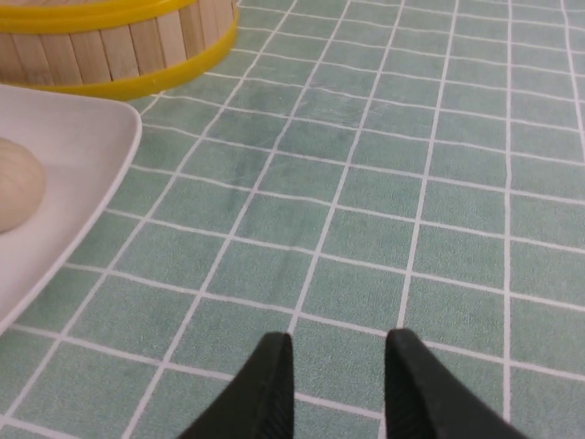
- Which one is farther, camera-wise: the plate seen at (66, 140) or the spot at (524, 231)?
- The plate seen at (66, 140)
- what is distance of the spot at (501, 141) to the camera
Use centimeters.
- Approximately 35.9 centimeters
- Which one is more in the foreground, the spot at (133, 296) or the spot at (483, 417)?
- The spot at (483, 417)
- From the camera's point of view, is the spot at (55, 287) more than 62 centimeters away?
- No
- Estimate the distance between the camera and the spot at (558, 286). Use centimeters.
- Approximately 27.0 centimeters
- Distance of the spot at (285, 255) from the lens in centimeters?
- Approximately 28.7 centimeters
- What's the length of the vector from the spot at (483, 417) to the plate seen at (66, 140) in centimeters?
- Approximately 32.3 centimeters
